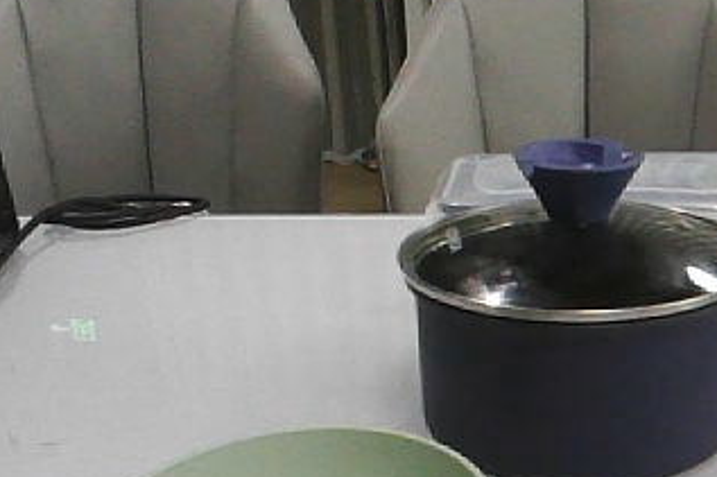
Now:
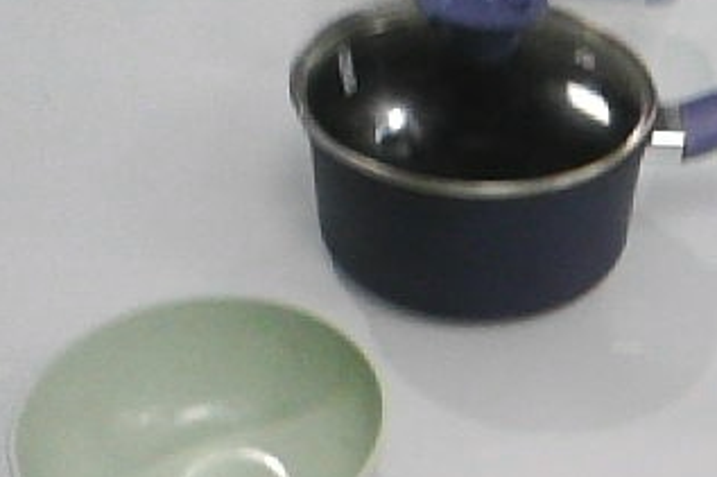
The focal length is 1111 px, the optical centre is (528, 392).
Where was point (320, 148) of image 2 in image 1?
[423, 296]
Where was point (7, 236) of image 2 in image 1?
[115, 436]
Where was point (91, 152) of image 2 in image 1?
[205, 374]
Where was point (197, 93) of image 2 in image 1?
[309, 330]
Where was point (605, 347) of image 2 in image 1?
out of view
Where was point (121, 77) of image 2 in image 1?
[239, 322]
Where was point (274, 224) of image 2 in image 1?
[377, 421]
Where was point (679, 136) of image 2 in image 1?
out of view
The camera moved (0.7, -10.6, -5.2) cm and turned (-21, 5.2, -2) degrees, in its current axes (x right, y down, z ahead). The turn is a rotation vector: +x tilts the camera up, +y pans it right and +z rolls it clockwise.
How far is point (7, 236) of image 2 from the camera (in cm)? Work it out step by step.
Match in image 1: (115, 436)
Lens distortion: small
With the camera's turn undone = (115, 436) rotated by (21, -5.2, 2) degrees = (-28, -10)
Parallax in y = -10 - 236 = -246 px
Pixels from centre = -10 - 392 = -402 px
Depth = (focal length * move down - pixels from centre * move ahead) / parallax = (1111 * (-10.6) - (-402) * (-5.2)) / (-246) = (-11776.6 - 2090.4) / (-246) = -13867 / (-246) = 56.4 cm
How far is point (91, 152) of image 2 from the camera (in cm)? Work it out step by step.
Match in image 1: (205, 374)
Lens distortion: small
With the camera's turn undone = (205, 374) rotated by (21, -5.2, 2) degrees = (68, -79)
Parallax in y = -79 - 152 = -231 px
Pixels from centre = -79 - 392 = -471 px
Depth = (focal length * move down - pixels from centre * move ahead) / parallax = (1111 * (-10.6) - (-471) * (-5.2)) / (-231) = (-11776.6 - 2449.2) / (-231) = -14225.8 / (-231) = 61.6 cm
